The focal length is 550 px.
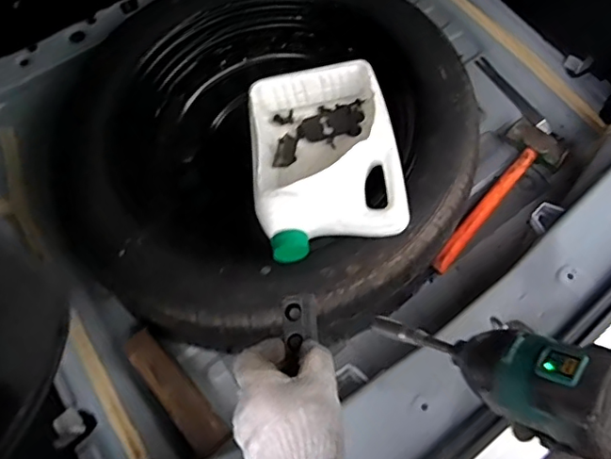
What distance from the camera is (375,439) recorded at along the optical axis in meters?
0.65

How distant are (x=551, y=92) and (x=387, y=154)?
40.3cm

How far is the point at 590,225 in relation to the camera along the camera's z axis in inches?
27.44

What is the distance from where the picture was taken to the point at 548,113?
0.95 m

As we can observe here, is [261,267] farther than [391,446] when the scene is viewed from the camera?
Yes

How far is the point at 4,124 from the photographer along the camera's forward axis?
1.07 m

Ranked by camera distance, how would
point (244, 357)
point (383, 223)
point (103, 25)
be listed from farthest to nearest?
point (103, 25)
point (383, 223)
point (244, 357)

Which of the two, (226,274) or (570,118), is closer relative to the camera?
(226,274)

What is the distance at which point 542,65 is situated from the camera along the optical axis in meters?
0.96

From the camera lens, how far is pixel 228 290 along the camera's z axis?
30.25 inches

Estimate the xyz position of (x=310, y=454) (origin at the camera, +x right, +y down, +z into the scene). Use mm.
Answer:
(9, 167, 458)

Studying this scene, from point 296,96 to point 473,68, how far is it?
368 millimetres

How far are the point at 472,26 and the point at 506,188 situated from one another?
382 mm

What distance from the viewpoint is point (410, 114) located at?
2.802ft

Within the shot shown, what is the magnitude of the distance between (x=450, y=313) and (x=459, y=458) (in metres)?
0.30

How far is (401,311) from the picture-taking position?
34.65 inches

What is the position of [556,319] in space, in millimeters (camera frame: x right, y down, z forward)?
(311, 112, 658)

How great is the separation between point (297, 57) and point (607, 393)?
792mm

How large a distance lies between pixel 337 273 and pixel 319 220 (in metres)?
0.08

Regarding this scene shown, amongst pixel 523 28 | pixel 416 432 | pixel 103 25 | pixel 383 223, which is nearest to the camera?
pixel 416 432

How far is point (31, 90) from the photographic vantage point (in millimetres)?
1091

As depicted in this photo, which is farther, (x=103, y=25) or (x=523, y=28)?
(x=103, y=25)

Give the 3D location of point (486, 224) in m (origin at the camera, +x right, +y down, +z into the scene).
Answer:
(0.303, -0.007, 0.888)
